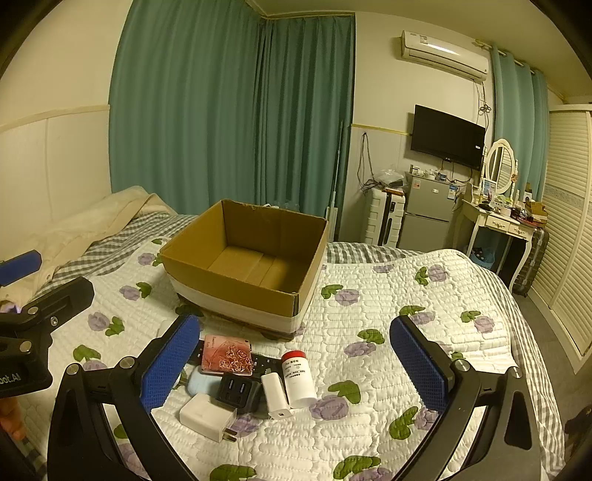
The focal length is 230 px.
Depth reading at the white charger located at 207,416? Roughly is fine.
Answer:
7 inches.
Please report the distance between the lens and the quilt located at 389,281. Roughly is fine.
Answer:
17 inches.
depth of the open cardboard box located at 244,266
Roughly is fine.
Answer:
17 inches.
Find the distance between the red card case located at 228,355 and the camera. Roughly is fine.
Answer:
11 inches.
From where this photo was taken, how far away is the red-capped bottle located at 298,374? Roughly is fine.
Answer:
10 inches.
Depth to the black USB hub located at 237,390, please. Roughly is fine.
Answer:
8 inches.
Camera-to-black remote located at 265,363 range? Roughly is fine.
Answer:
11 inches.
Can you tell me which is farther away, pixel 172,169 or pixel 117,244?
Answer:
Pixel 172,169.
